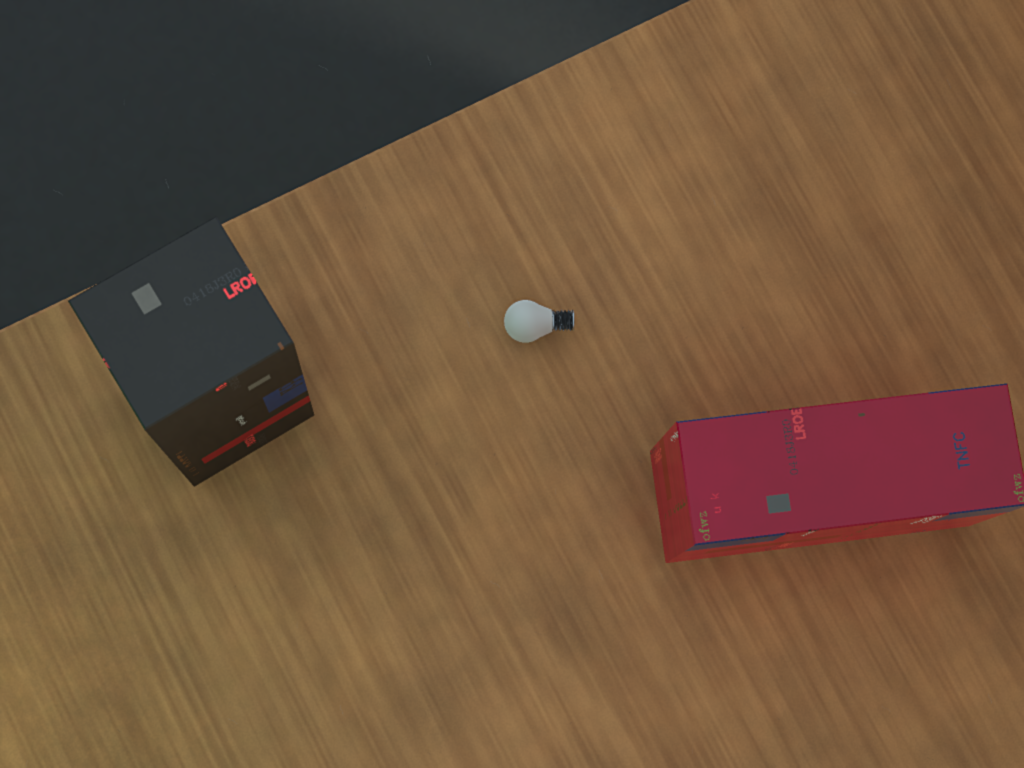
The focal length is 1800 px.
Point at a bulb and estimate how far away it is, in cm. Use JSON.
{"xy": [535, 321], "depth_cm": 95.2}
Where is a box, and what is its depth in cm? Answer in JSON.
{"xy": [836, 472], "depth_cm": 87.0}
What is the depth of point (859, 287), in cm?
98.9
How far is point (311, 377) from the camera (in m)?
0.961
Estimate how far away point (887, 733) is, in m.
0.944
